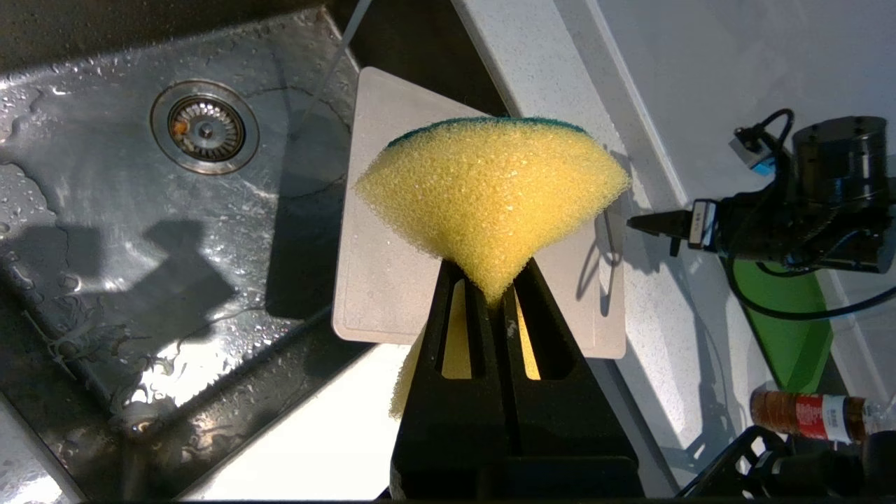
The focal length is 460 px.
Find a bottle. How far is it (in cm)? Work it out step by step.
Pixel: (820, 417)
Endpoints: (821, 439), (824, 395)
Size in the image = √((824 - 821)² + (439 - 395)²) = 44 px
Actual size ≈ 5.7 cm
Depth = focal length · actual size / size in the image = 460 · 5.7 / 44 = 59.6 cm
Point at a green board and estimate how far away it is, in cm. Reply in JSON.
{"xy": [794, 341], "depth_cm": 72.6}
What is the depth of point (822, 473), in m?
0.467
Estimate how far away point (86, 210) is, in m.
0.355
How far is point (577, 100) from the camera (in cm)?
47.0
